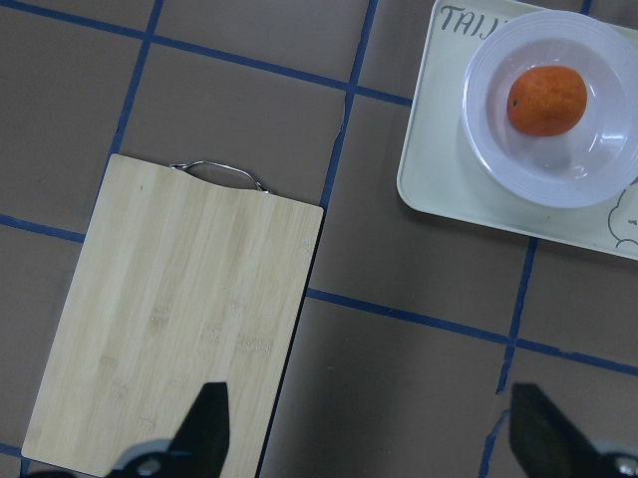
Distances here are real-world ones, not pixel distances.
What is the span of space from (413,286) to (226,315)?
0.682 ft

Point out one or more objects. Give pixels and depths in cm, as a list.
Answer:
- orange (544,101): 48.2 cm
- plate (588,174): 53.4 cm

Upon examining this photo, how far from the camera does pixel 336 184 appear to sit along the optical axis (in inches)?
20.58

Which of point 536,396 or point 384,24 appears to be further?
point 384,24

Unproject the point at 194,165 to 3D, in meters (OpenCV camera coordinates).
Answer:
(-0.144, -0.082, 0.518)

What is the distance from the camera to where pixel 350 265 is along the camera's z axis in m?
0.52

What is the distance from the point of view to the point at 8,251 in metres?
0.51

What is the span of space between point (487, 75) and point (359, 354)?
352mm

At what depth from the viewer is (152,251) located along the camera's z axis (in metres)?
0.50

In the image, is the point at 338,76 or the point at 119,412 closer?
the point at 119,412

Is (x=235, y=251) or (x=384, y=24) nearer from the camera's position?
(x=235, y=251)

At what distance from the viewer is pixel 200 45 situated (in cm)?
53.0

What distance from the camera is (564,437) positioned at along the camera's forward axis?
0.11 m

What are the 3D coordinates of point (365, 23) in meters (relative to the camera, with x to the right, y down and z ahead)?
(0.049, -0.251, 0.538)

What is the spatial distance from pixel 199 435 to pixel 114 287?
428 millimetres

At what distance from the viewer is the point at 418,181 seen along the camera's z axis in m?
0.52

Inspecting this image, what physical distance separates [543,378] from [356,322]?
0.22 metres

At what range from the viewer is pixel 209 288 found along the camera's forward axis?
0.50 meters
